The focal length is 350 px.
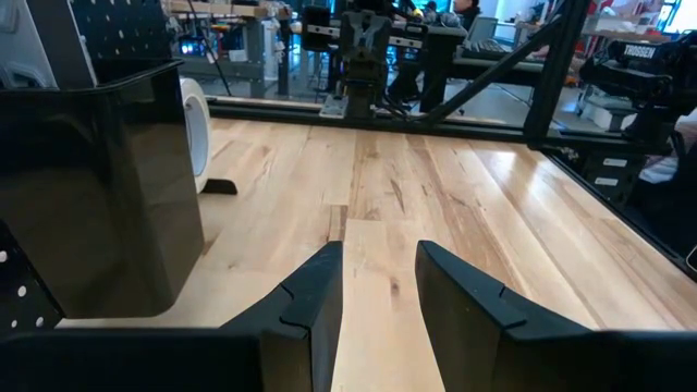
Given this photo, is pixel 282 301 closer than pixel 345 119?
Yes

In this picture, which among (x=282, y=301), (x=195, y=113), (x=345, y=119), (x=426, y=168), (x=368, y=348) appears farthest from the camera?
(x=345, y=119)

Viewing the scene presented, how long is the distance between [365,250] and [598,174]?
656mm

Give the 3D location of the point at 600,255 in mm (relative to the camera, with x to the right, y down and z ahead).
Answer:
(256, 58, 359)

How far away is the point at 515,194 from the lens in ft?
1.527

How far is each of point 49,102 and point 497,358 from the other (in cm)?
19.9

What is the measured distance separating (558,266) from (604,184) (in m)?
0.552

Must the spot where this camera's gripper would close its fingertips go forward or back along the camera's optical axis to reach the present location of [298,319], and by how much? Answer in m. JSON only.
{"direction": "back", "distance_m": 0.049}

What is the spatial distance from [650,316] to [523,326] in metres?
0.321

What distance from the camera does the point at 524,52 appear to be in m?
0.670

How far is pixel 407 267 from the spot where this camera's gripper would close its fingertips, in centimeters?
22.6

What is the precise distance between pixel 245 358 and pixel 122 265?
0.720 feet

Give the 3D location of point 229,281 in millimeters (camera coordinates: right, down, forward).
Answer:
(-102, 69, 295)

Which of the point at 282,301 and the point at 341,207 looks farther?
the point at 341,207

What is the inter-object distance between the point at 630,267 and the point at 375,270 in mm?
254

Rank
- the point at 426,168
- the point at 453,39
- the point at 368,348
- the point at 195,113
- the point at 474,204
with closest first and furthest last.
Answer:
the point at 368,348 < the point at 195,113 < the point at 474,204 < the point at 426,168 < the point at 453,39

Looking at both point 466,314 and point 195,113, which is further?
point 195,113

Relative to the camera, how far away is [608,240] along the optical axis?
38.7cm

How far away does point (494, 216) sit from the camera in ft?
1.362

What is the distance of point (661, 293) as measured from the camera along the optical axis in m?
0.309

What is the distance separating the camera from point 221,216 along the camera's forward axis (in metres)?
0.377

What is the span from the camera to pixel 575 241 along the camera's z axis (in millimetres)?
381

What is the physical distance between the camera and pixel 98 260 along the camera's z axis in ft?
0.683

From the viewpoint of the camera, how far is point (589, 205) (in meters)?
0.454

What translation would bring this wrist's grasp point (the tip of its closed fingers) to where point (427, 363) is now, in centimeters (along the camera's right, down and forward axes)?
(4.2, 9.4, 13.2)

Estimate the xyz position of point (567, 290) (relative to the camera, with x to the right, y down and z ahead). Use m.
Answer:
(0.193, 0.081, 0.311)

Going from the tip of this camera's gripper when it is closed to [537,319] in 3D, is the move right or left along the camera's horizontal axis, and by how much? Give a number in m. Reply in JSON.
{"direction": "right", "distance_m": 0.022}
